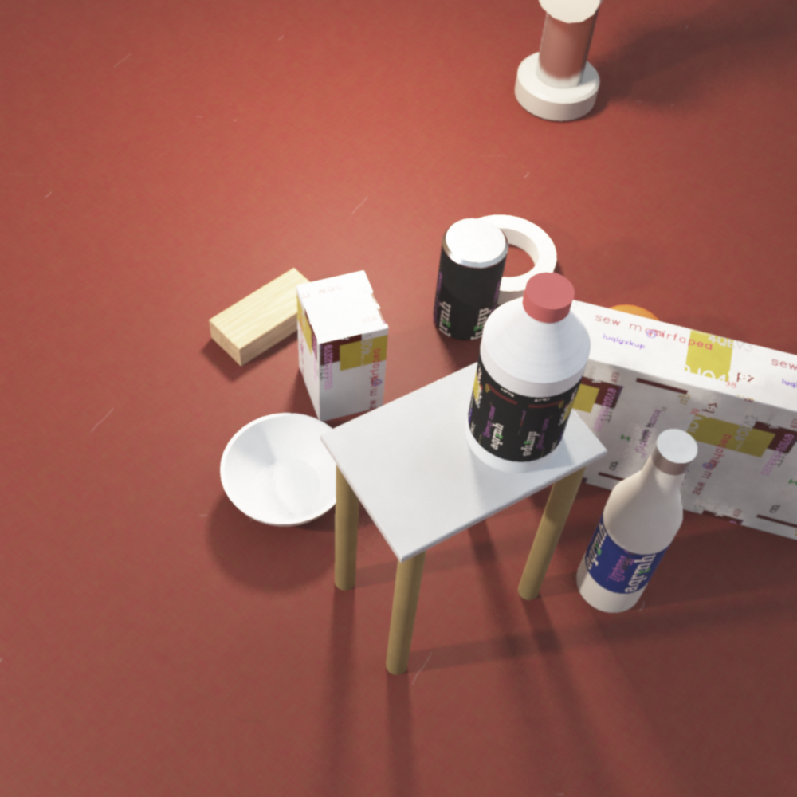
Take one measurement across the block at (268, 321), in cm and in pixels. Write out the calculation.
True size: about 5.7 cm
Edge pixels: (251, 294), (280, 339)
Apparent size = sqrt((280 - 251)^2 + (339 - 294)^2) = 54 px
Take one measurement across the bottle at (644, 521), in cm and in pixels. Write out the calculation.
True size: about 5.8 cm
Edge pixels: (606, 502), (673, 536)
Apparent size = sqrt((673 - 606)^2 + (536 - 502)^2) = 75 px
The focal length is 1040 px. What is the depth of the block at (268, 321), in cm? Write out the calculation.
Depth = focal length * true size / apparent size = 1040 * 5.7 / 54 = 109.8 cm
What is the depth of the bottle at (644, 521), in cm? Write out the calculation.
Depth = focal length * true size / apparent size = 1040 * 5.8 / 75 = 80.4 cm
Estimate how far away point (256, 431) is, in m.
0.996
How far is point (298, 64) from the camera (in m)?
1.365
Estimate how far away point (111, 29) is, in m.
1.387
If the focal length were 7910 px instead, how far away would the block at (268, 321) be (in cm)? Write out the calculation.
Depth = focal length * true size / apparent size = 7910 * 5.7 / 54 = 834.9 cm
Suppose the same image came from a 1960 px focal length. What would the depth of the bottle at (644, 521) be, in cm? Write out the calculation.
Depth = focal length * true size / apparent size = 1960 * 5.8 / 75 = 151.6 cm
